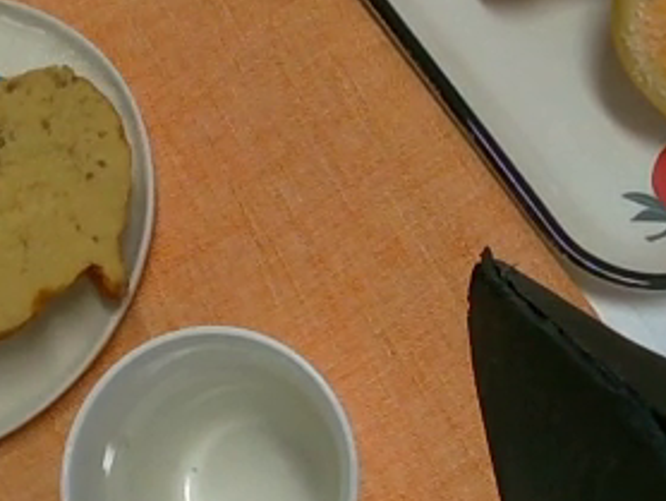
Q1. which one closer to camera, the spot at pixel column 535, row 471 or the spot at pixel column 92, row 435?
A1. The spot at pixel column 535, row 471

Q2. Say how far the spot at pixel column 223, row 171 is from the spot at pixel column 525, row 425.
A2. 274 mm

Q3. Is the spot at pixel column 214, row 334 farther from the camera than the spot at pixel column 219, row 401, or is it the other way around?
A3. The spot at pixel column 219, row 401

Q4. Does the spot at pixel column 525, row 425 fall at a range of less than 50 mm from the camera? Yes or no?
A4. No

